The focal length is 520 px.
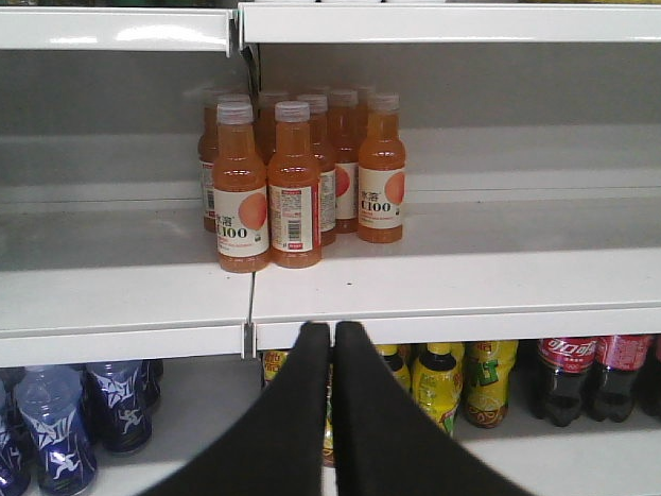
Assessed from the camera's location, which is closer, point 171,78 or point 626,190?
point 171,78

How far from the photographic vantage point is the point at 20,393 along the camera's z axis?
0.639 meters

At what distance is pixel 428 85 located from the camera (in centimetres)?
80.6

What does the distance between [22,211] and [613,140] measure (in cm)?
94.9

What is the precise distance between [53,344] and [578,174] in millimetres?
808

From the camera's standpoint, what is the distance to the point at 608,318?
582 millimetres

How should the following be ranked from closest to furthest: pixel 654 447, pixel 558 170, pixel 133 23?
pixel 133 23
pixel 654 447
pixel 558 170

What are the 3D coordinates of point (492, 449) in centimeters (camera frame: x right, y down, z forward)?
(23.6, 29.3, 78.3)

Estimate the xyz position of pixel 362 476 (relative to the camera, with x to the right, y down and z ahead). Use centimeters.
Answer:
(0.4, 2.7, 6.4)

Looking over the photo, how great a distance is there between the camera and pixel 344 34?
42.6 cm

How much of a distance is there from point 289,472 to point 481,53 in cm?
82.9

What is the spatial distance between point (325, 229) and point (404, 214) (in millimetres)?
179

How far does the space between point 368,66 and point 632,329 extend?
0.499 meters

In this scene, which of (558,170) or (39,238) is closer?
(39,238)

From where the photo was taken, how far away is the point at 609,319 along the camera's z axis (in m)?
0.582

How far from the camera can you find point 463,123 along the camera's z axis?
2.738ft

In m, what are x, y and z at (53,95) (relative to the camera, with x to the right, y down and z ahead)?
(-0.400, -0.222, 0.761)

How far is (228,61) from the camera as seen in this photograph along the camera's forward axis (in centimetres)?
76.0

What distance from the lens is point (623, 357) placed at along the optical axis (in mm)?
774

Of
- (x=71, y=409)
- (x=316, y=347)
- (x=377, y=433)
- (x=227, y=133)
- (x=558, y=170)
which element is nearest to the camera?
(x=377, y=433)

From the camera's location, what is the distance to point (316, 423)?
7.8 cm

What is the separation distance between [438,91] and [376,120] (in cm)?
19.3

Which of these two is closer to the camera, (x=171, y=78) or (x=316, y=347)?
(x=316, y=347)
